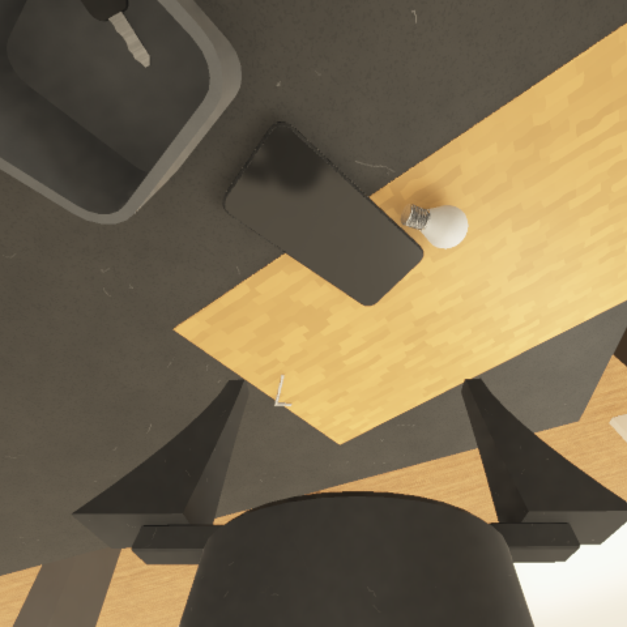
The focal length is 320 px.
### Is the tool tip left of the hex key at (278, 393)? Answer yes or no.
no

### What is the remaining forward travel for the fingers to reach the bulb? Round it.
15 cm

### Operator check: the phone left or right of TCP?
left

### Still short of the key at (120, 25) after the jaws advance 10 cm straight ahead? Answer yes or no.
yes

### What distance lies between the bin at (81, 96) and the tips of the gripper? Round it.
22 cm

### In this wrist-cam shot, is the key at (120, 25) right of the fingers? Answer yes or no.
no

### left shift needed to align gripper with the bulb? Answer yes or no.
no

